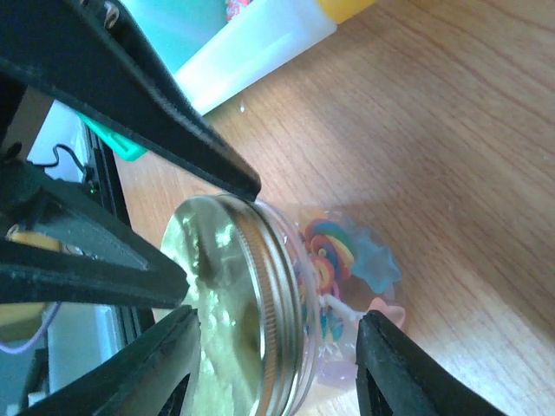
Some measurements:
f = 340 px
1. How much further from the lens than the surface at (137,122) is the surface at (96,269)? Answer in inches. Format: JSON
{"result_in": 0.9}
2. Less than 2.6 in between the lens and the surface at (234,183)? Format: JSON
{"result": false}
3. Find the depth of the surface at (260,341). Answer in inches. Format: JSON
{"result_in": 3.5}
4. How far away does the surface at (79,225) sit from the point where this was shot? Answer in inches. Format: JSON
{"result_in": 4.5}
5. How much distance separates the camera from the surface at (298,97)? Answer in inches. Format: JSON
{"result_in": 7.4}
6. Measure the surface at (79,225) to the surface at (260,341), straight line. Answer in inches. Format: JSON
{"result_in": 2.9}
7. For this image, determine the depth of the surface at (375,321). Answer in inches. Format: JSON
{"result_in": 3.3}
